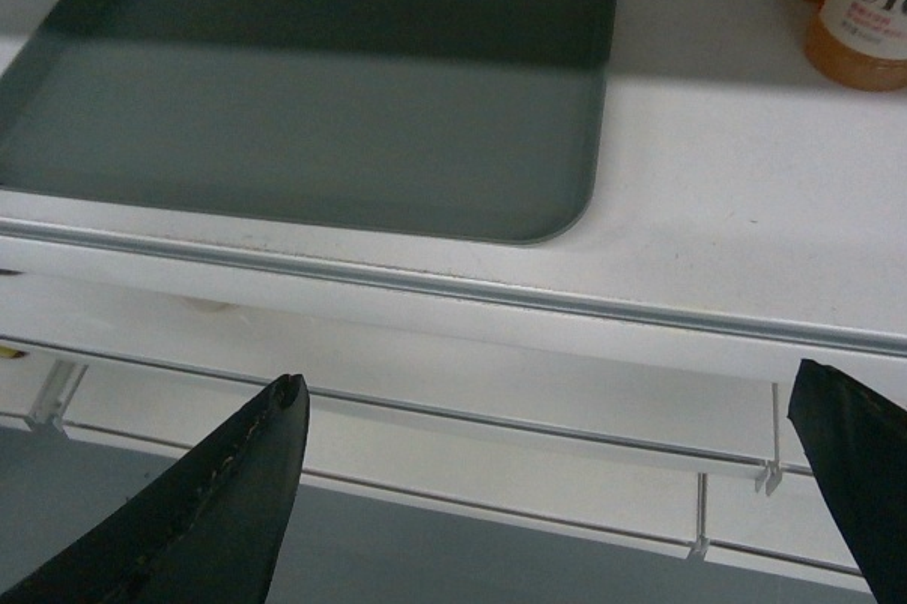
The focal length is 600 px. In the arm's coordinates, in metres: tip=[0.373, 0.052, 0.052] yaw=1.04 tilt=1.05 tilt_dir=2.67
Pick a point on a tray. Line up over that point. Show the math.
Tray: at (358, 63)
Going straight down, the gripper lands at: (554, 505)
Error right in the image ≈ -0.106 m
Error up in the image ≈ 0.236 m
Image right, in the arm's axes = (cos(yaw), sin(yaw)) = (cos(1.04), sin(1.04)) = (0.506, 0.862)
Image up, in the arm's axes = (-sin(yaw), cos(yaw)) = (-0.862, 0.506)
Move = error right × image right + error up × image up = -0.106 × (0.506, 0.862) + 0.236 × (-0.862, 0.506) = (-0.257, 0.028) m
Goal = tip + move = (0.373, 0.052) + (-0.257, 0.028) = (0.116, 0.080) m
Length of the move = √((-0.257)² + 0.028²) = 0.259 m
Lined up to begin with (within 0.02 m)? 0.259 ≥ 0.02, so no
